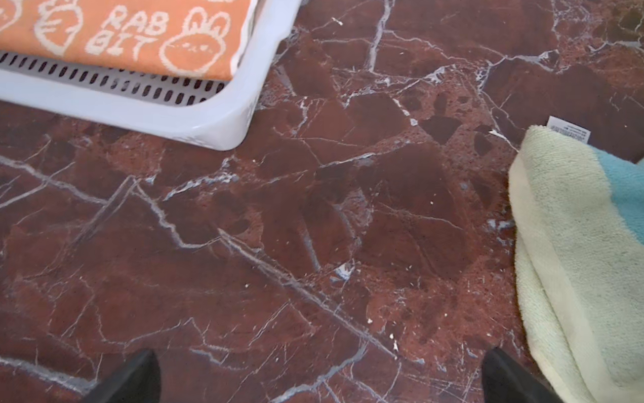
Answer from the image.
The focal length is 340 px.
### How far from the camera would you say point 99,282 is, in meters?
I'd say 0.234 m.

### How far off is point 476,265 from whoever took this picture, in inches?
About 9.3 in.

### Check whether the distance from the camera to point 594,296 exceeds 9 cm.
Yes

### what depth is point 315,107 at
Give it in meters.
About 0.270 m from the camera.

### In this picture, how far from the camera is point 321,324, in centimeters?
It's 22.5 cm away.

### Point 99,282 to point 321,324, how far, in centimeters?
Roughly 15.2 cm in a straight line.

